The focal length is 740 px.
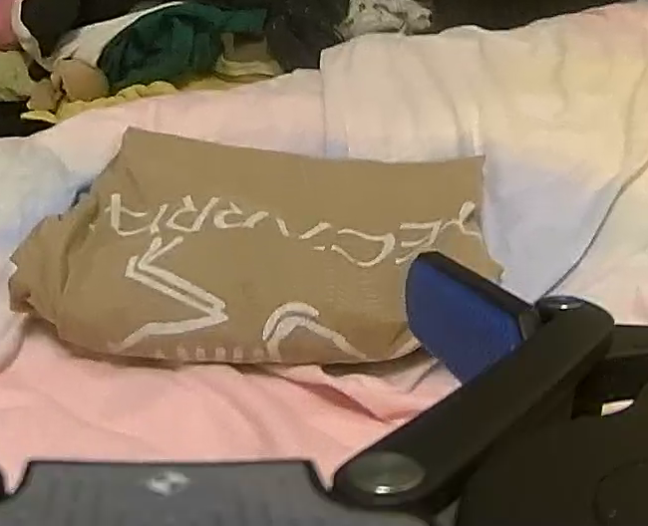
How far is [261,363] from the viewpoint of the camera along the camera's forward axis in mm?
398

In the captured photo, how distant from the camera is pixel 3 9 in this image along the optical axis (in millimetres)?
1282

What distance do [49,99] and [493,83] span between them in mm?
874

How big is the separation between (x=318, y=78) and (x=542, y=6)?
64.4 cm

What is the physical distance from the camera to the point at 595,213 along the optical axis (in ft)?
1.663

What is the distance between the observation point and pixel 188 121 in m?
0.677

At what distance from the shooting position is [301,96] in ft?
2.300

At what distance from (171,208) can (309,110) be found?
0.265 metres

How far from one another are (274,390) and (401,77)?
41.2 cm

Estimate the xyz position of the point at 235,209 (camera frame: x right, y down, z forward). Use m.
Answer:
(-0.052, -0.032, 0.438)

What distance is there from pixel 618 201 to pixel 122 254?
1.150 ft

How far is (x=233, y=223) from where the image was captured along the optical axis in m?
0.420

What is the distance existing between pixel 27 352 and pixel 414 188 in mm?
264

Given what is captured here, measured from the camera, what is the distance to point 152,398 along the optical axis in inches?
15.19

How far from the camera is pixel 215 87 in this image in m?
1.265

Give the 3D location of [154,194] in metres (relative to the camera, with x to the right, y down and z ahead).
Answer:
(-0.111, -0.044, 0.475)

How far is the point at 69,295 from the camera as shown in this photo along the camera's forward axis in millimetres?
391

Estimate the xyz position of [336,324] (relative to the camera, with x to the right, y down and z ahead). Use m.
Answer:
(0.007, 0.031, 0.370)
